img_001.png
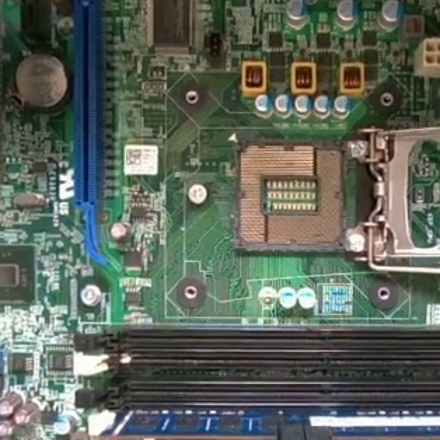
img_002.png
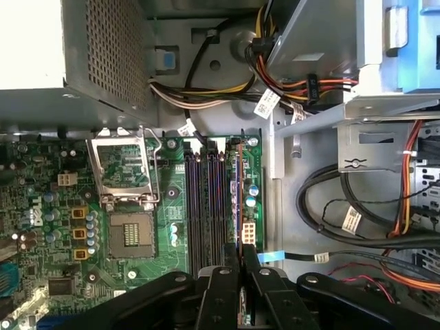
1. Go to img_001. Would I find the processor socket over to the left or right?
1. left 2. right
2
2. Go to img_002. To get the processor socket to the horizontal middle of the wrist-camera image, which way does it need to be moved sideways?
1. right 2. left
1
